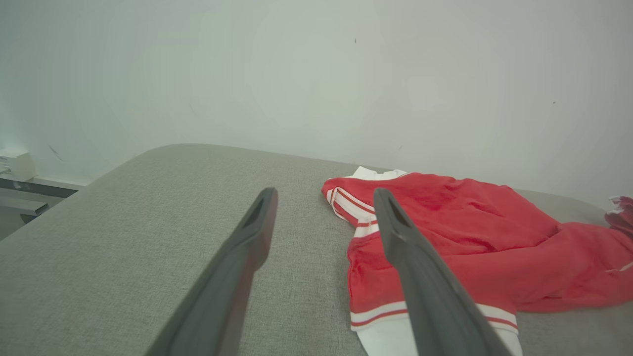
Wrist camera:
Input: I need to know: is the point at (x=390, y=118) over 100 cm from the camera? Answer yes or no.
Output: No.
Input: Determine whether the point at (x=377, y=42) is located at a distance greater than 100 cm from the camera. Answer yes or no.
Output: No.
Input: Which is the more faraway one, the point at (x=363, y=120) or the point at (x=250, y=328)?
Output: The point at (x=363, y=120).
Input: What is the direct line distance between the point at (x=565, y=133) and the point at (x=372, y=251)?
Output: About 83.0 cm.
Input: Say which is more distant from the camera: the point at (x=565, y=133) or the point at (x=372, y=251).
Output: The point at (x=565, y=133).
